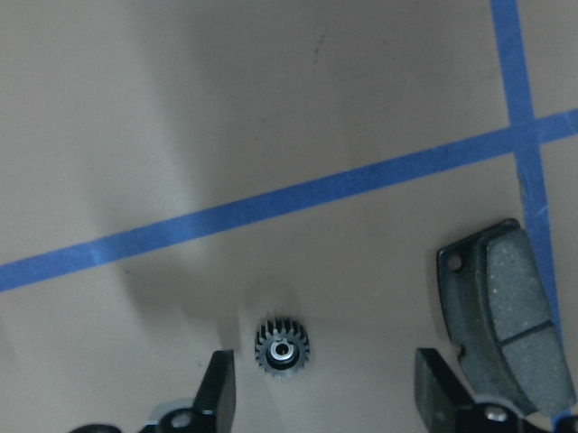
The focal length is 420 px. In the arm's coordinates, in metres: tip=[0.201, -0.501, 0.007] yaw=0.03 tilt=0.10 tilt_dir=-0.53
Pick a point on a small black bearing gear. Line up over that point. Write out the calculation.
Small black bearing gear: at (282, 342)
Spot straight below the gripper: (318, 350)
Offset right in the picture ≈ -0.015 m
Offset up in the picture ≈ 0.007 m
Picture right, in the arm's axes = (cos(yaw), sin(yaw)) = (cos(0.03), sin(0.03)) = (1.000, 0.030)
Picture up, in the arm's axes = (-sin(yaw), cos(yaw)) = (-0.030, 1.000)
Move = offset right × picture right + offset up × picture up = -0.015 × (1.000, 0.030) + 0.007 × (-0.030, 1.000) = (-0.015, 0.007) m
Goal = tip + move = (0.201, -0.501) + (-0.015, 0.007) = (0.186, -0.494) m
Length of the move = √((-0.015)² + 0.007²) = 0.017 m
Lined up already (within 0.02 m)? 0.017 < 0.02, so yes
